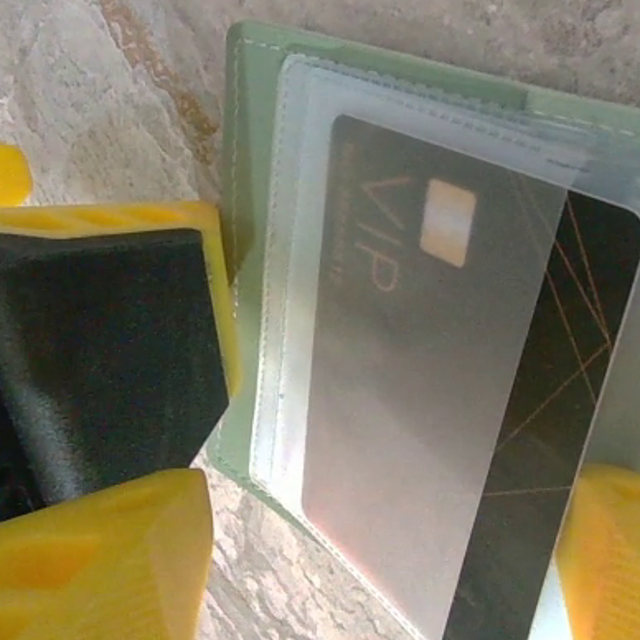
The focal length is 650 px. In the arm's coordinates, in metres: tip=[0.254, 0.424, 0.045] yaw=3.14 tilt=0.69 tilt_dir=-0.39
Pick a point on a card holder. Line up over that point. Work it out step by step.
Card holder: pixel (388, 68)
Going straight down, the gripper lands at: (457, 436)
Offset right in the picture ≈ -0.014 m
Offset up in the picture ≈ 0.062 m
Picture right, in the arm's axes = (cos(yaw), sin(yaw)) = (cos(3.14), sin(3.14)) = (-1.000, 0.002)
Picture up, in the arm's axes = (-sin(yaw), cos(yaw)) = (-0.002, -1.000)
Move = offset right × picture right + offset up × picture up = -0.014 × (-1.000, 0.002) + 0.062 × (-0.002, -1.000) = (0.014, -0.062) m
New position = tip + move = (0.254, 0.424) + (0.014, -0.062) = (0.268, 0.362) m
Length of the move = √(0.014² + (-0.062)²) = 0.064 m
Lined up before the move (within 0.02 m)? 0.064 ≥ 0.02, so no
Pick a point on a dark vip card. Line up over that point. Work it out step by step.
Dark vip card: pixel (583, 301)
Going straight down, the gripper lands at: (457, 436)
Offset right in the picture ≈ 0.021 m
Offset up in the picture ≈ 0.028 m
Picture right, in the arm's axes = (cos(yaw), sin(yaw)) = (cos(3.14), sin(3.14)) = (-1.000, 0.002)
Picture up, in the arm's axes = (-sin(yaw), cos(yaw)) = (-0.002, -1.000)
Move = offset right × picture right + offset up × picture up = 0.021 × (-1.000, 0.002) + 0.028 × (-0.002, -1.000) = (-0.021, -0.028) m
New position = tip + move = (0.254, 0.424) + (-0.021, -0.028) = (0.233, 0.396) m
Length of the move = √((-0.021)² + (-0.028)²) = 0.035 m
Lined up before the move (within 0.02 m)? 0.035 ≥ 0.02, so no
